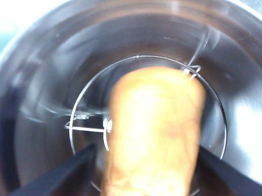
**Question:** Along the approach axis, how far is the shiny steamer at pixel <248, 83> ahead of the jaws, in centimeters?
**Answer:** 2.0 cm

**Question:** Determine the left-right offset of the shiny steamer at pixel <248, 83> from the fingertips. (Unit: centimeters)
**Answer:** 6.5 cm to the right

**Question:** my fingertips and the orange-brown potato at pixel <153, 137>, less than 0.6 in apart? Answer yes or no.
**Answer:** no

